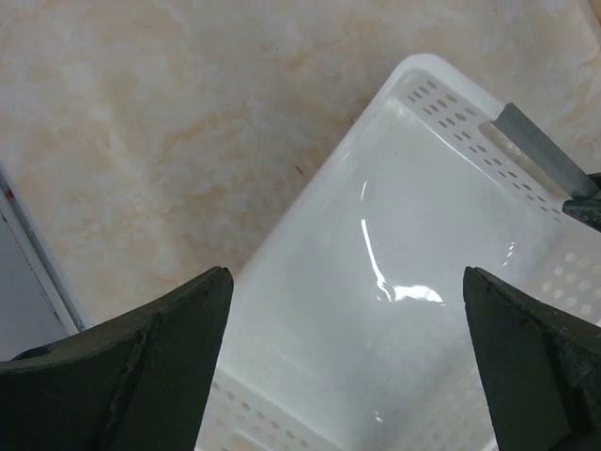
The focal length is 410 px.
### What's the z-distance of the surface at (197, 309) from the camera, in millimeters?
121 mm.

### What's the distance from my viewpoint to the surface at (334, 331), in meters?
0.344 m.

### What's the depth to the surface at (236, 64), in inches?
12.4 in.

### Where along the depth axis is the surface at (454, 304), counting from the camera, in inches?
13.1 in.

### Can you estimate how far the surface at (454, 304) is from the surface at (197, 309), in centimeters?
26.9 cm.

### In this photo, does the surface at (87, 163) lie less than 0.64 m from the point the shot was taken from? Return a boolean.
True

